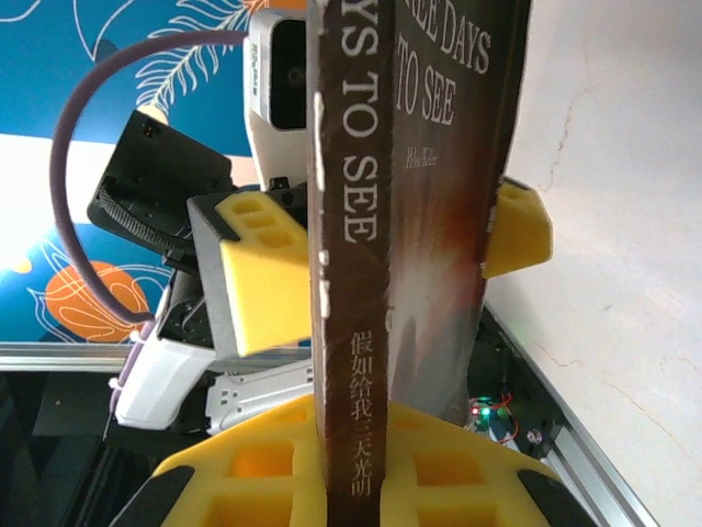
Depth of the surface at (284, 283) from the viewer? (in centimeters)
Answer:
Approximately 11.9 centimeters
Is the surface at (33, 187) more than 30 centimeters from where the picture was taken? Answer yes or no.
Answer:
Yes
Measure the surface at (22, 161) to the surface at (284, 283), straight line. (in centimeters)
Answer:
Approximately 66.5 centimeters
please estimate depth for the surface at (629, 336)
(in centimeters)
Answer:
Approximately 30.9 centimeters
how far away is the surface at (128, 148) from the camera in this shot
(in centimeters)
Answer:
Approximately 21.2 centimeters
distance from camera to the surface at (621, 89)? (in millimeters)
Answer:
Approximately 330 millimeters
